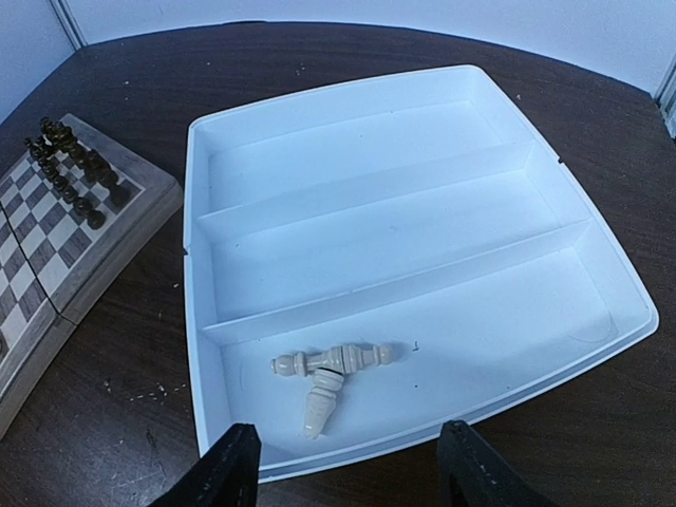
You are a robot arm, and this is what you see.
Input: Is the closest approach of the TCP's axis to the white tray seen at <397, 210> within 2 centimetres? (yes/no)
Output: No
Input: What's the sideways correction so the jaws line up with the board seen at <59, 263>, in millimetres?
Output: Approximately 234 millimetres to the left.
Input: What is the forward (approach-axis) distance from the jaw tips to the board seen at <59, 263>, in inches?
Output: 5.6 inches from the fingertips.
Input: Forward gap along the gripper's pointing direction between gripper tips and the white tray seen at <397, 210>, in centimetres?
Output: About 18.3 centimetres.
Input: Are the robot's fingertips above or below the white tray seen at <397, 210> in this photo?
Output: The robot's fingertips appear below the white tray seen at <397, 210> in the photo.
